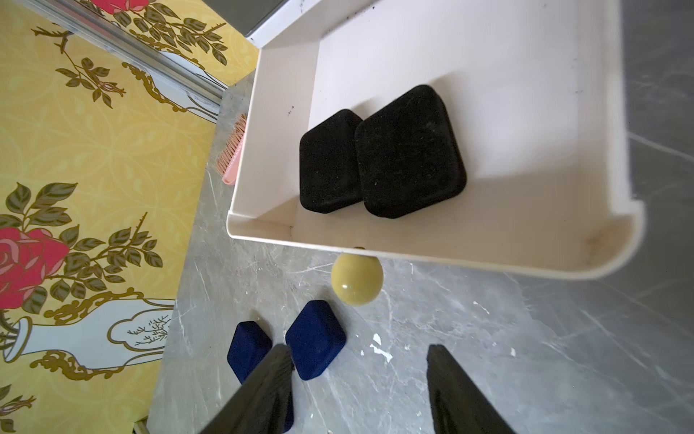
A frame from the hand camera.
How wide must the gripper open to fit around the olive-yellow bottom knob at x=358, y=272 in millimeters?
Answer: 29
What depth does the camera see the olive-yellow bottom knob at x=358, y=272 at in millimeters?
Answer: 134
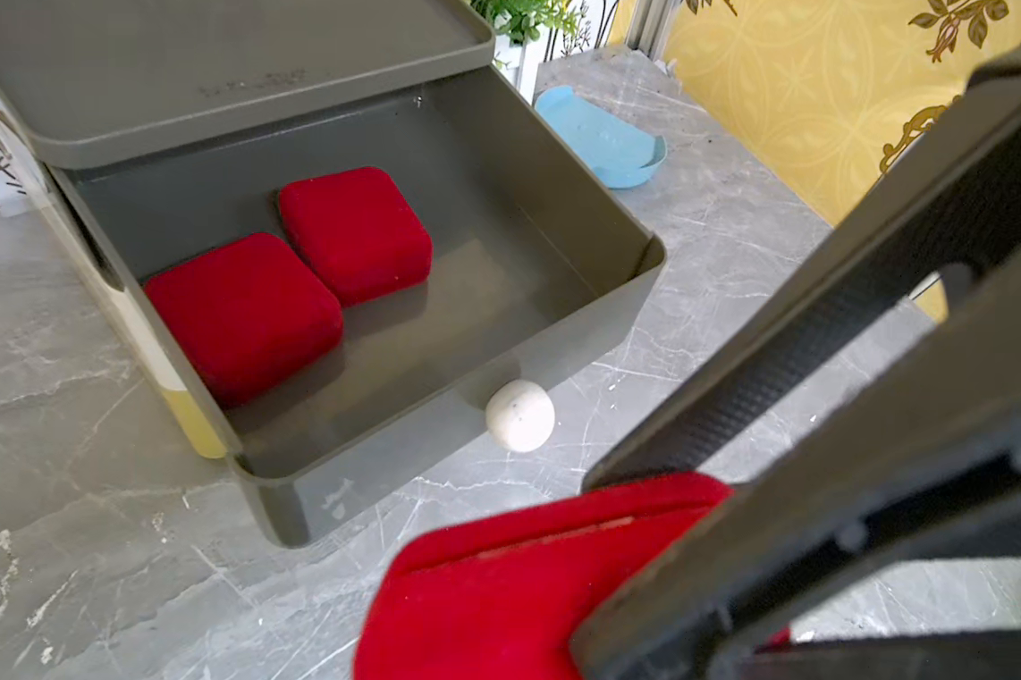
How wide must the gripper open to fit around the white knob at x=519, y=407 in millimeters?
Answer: 27
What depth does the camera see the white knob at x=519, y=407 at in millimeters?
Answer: 241
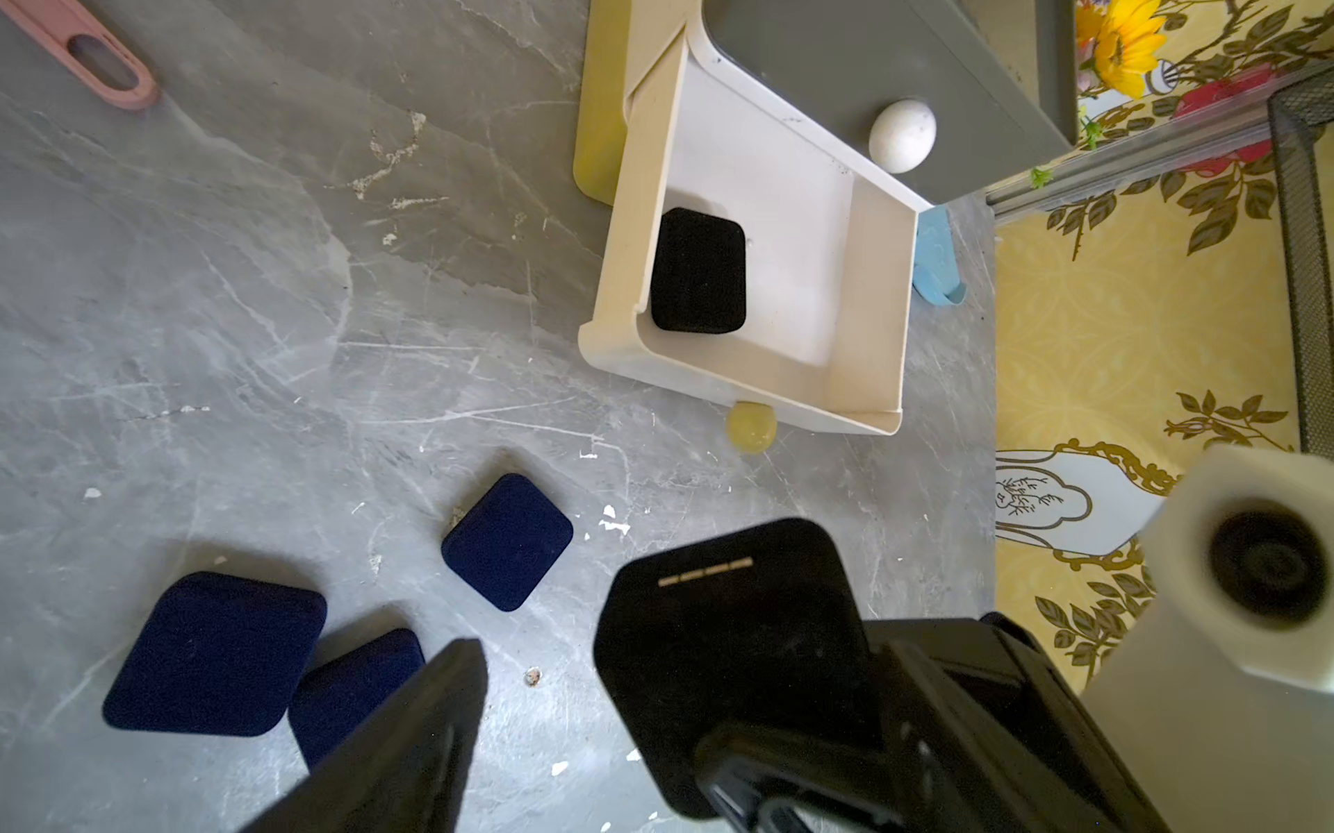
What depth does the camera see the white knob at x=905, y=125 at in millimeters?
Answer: 219
